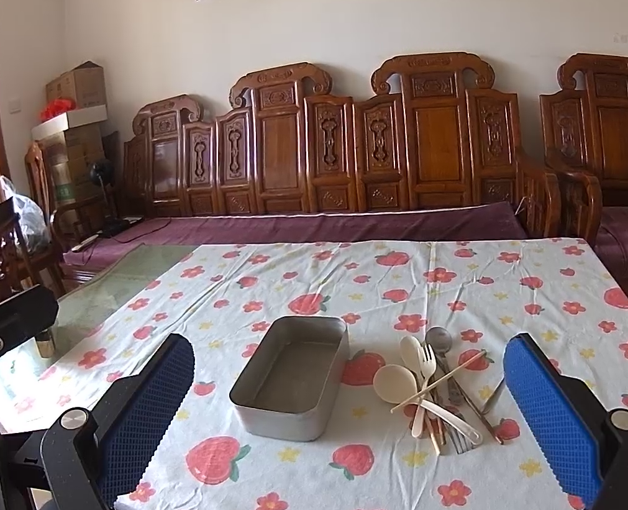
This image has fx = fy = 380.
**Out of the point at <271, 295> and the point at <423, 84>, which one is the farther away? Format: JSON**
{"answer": "point at <423, 84>"}

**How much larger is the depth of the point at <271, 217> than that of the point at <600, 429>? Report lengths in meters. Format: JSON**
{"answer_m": 1.62}

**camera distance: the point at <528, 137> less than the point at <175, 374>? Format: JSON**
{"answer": false}

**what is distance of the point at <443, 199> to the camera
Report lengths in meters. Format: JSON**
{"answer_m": 1.48}

